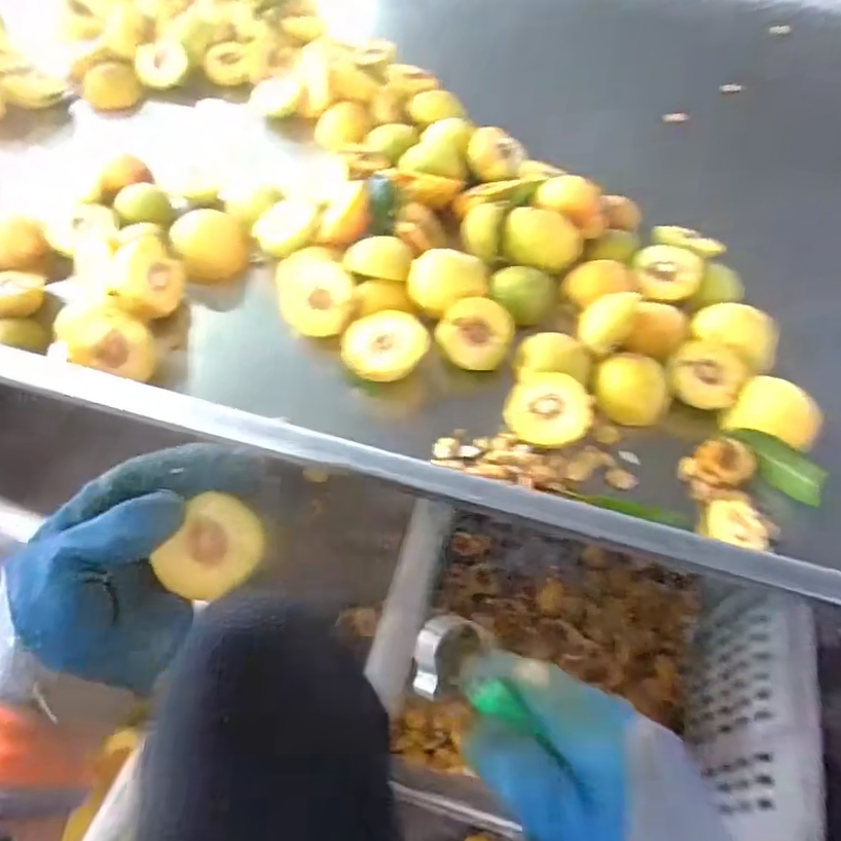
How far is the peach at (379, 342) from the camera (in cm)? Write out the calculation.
Endpoints: (340, 346), (430, 346)
Real size: about 7.3 cm
Apparent size = 430 - 340 = 90 px
Focal length: about 630 px
Depth = focal length * real size / apparent size = 630 * 7.3 / 90 = 51.1 cm
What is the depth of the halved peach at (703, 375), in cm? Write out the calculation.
Endpoints: (668, 374), (748, 374)
Real size: about 6.5 cm
Apparent size = 748 - 668 = 80 px
Depth = focal length * real size / apparent size = 630 * 6.5 / 80 = 51.2 cm
